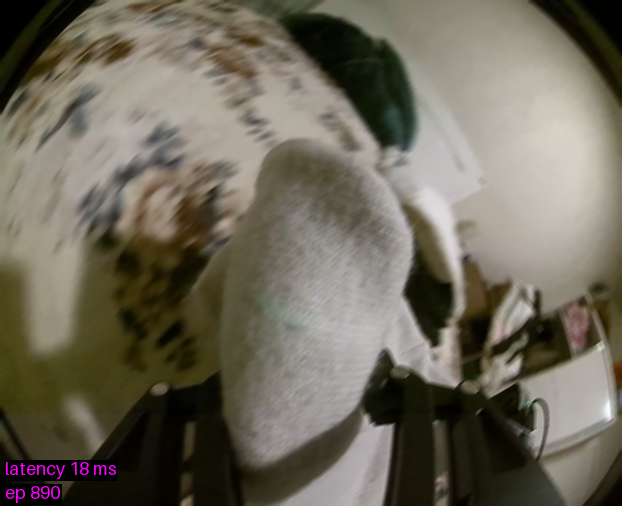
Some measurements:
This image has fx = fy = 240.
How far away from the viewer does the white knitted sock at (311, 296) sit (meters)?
0.064

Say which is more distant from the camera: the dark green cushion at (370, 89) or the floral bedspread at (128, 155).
dark green cushion

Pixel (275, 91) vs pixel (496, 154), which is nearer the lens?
pixel (275, 91)

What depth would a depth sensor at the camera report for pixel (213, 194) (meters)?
0.220

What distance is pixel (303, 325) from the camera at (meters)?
0.063

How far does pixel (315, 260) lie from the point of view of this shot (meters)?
0.066

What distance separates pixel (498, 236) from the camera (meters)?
1.649

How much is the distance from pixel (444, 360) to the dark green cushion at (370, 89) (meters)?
1.039

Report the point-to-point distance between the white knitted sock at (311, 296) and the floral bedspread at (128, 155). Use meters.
0.225

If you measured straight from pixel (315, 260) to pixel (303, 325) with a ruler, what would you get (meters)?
0.018

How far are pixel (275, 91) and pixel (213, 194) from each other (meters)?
0.329

